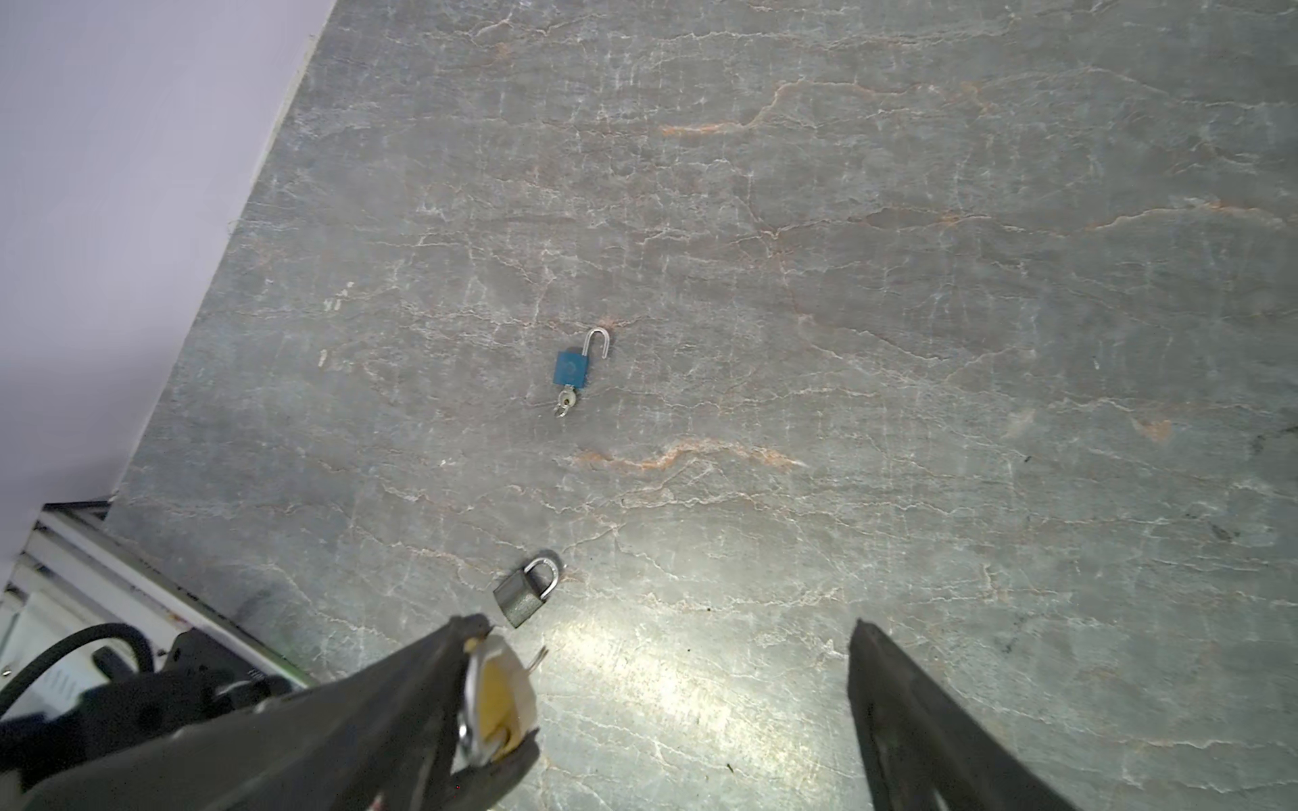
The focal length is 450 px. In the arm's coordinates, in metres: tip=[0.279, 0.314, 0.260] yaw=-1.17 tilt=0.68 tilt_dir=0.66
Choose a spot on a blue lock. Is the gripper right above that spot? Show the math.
Blue lock: pixel (572, 368)
Spot straight below the gripper: (720, 531)
Gap right in the picture: about -0.113 m
Gap up in the picture: about 0.117 m
Picture right, in the arm's axes = (cos(yaw), sin(yaw)) = (cos(-1.17), sin(-1.17)) = (0.390, -0.921)
Picture up, in the arm's axes = (-sin(yaw), cos(yaw)) = (0.921, 0.390)
Move = gap right * picture right + gap up * picture up = -0.113 * (0.390, -0.921) + 0.117 * (0.921, 0.390) = (0.064, 0.150) m
New position = tip + move = (0.279, 0.314) + (0.064, 0.150) = (0.343, 0.464) m
Length of the move = sqrt(0.064^2 + 0.150^2) = 0.163 m
Lined up (within 0.02 m)? 0.163 >= 0.02, so no
